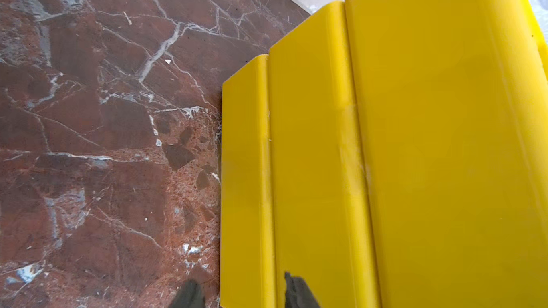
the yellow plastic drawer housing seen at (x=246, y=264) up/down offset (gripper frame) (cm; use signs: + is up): -9.0
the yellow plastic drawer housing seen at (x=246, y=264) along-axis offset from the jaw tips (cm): 8.5
